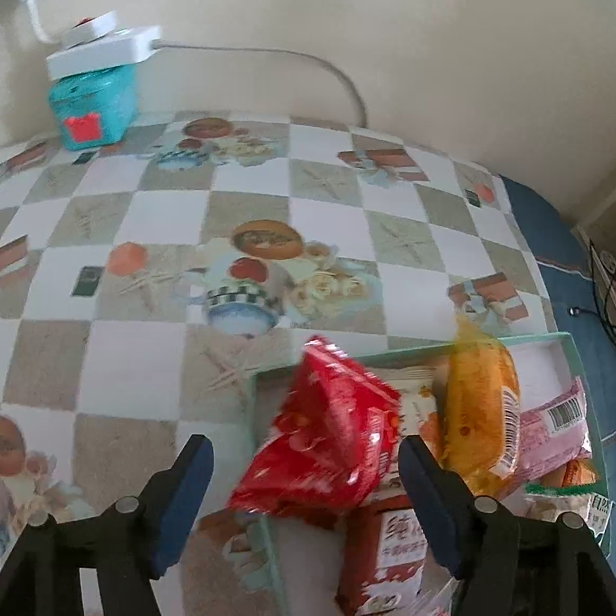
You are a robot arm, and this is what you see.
Q: Pulling the teal box at x=93, y=114 to centre it in the picture: is the leading edge its left or right side?
A: right
Q: Suppose a sheet of paper hides the photo's left half. Would most of the teal box at x=93, y=114 be hidden?
A: yes
